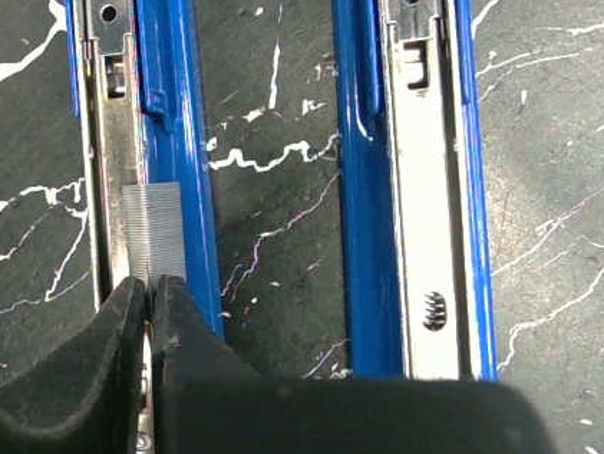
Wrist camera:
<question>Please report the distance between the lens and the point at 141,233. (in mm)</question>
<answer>148 mm.</answer>
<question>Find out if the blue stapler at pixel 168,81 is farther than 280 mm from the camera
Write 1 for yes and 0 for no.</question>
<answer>0</answer>
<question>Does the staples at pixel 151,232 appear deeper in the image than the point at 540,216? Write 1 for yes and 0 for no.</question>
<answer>0</answer>
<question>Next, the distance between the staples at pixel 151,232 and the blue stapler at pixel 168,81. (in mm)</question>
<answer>40 mm.</answer>
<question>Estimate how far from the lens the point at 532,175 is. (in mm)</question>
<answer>172 mm.</answer>
